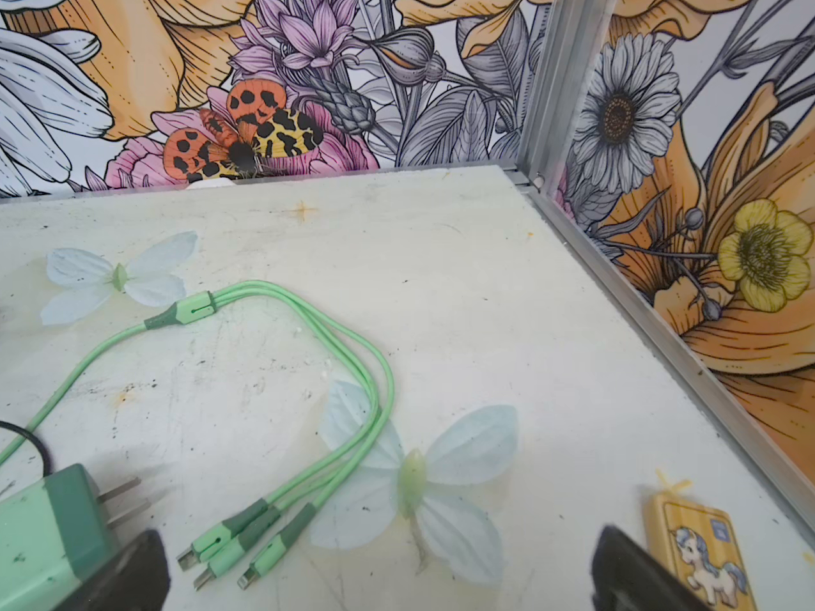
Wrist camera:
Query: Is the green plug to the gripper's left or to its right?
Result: left
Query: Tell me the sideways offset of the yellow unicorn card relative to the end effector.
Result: 13.3 cm right
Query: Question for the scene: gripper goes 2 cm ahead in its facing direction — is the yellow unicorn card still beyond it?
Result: yes
